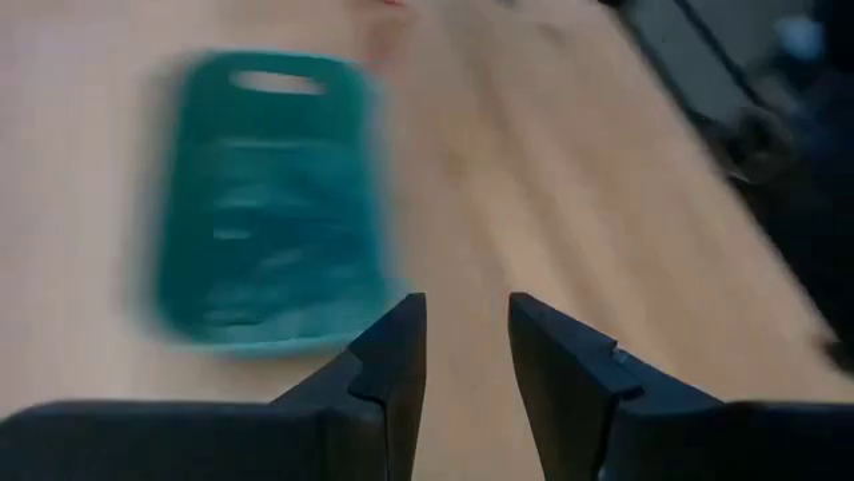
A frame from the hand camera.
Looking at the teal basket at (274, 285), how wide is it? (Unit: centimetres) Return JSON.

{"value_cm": 11.6}

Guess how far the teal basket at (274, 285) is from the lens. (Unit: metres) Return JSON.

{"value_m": 0.223}

